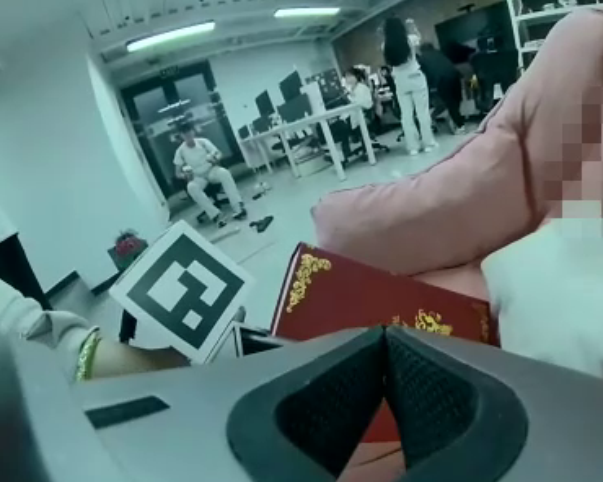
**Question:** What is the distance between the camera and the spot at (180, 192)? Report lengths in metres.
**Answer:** Approximately 5.057 metres.

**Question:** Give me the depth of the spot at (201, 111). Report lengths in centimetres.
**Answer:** Around 463.2 centimetres.

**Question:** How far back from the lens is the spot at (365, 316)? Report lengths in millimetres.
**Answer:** It's 238 millimetres away.

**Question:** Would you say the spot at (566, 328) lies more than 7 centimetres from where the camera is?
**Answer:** Yes.

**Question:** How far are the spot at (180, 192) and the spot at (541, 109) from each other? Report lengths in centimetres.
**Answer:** It comes to 564.9 centimetres.

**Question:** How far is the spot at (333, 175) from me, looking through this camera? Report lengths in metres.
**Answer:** Its depth is about 2.836 metres.

